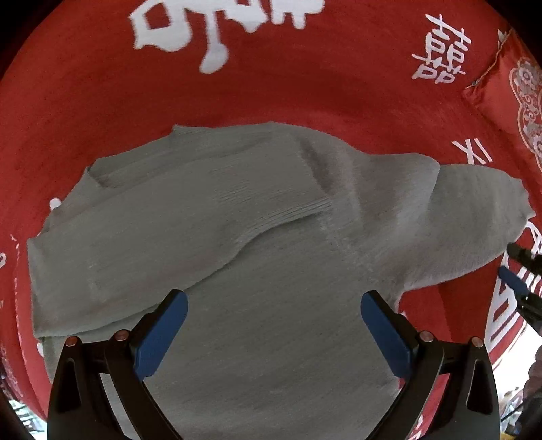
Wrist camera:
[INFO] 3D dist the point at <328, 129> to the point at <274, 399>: 0.27 m
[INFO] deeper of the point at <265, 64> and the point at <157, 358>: the point at <265, 64>
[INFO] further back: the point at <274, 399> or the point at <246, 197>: the point at <246, 197>
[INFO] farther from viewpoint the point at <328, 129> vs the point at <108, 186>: the point at <328, 129>
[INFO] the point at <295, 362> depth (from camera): 0.12 m
